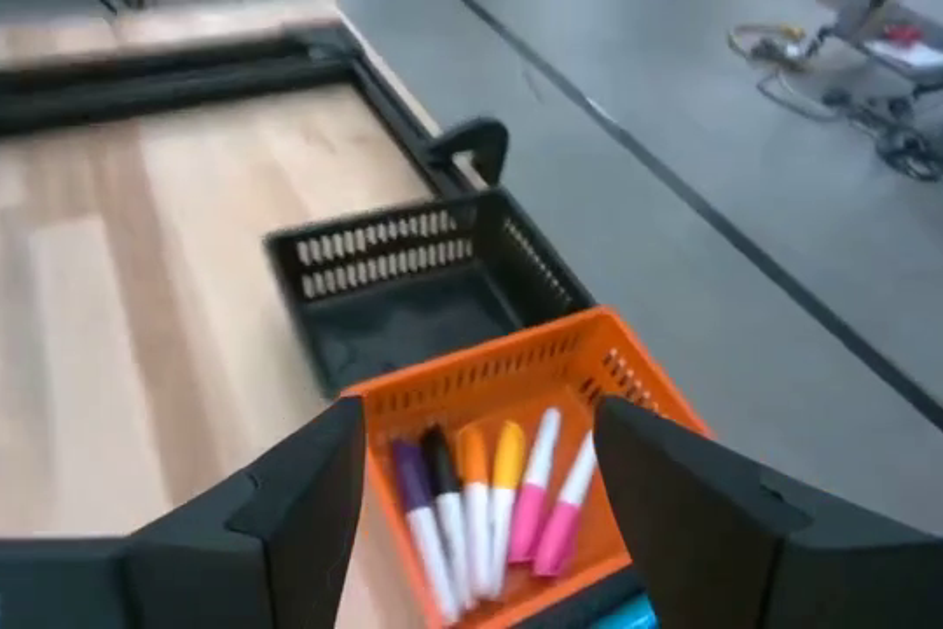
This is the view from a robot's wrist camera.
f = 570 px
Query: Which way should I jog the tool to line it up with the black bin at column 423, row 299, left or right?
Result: left
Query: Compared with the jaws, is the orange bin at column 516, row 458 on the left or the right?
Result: right
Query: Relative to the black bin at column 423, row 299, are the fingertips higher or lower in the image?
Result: Lower
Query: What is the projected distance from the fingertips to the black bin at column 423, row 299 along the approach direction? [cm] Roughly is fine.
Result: 25
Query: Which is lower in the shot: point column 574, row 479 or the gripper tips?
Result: Point column 574, row 479
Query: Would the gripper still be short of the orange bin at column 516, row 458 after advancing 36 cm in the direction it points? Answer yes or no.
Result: No
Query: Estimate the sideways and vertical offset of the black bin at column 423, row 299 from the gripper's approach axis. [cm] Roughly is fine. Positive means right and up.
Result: -1, -6
